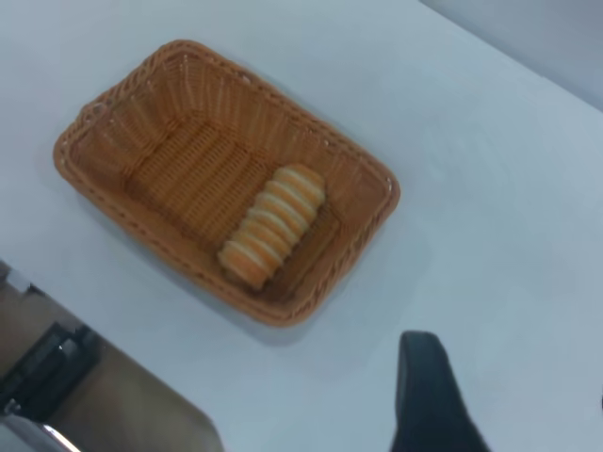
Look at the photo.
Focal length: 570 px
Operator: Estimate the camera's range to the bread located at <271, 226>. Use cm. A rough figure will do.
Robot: 56 centimeters
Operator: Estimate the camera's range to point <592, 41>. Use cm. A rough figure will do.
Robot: 69 centimeters
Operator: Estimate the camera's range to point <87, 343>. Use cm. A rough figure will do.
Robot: 146 centimeters
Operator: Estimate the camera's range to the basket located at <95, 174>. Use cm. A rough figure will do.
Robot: 58 centimeters
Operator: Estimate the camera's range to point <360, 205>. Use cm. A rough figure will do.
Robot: 59 centimeters
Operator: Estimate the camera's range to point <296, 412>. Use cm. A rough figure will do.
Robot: 56 centimeters
